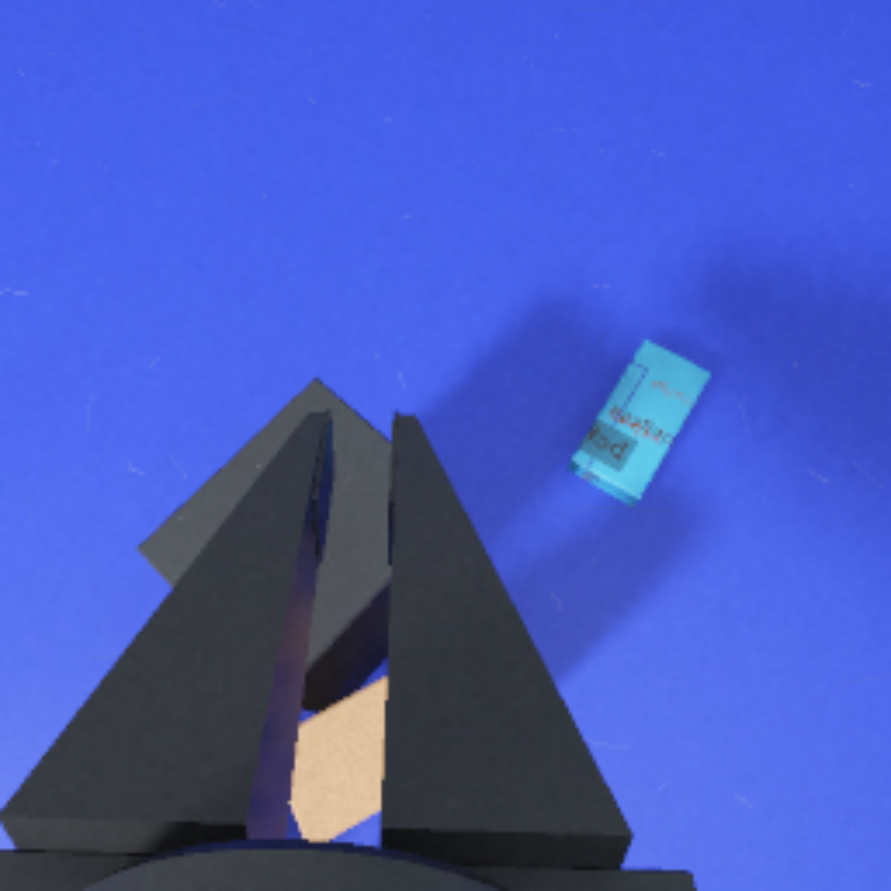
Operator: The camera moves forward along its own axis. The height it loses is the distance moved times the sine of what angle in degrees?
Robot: 70°
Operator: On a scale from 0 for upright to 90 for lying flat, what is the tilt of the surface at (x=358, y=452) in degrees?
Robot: 90°
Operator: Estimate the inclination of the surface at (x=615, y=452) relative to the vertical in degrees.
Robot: 90°
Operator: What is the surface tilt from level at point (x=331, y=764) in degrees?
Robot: 0°
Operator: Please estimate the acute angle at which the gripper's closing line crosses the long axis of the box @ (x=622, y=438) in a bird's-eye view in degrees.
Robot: 57°
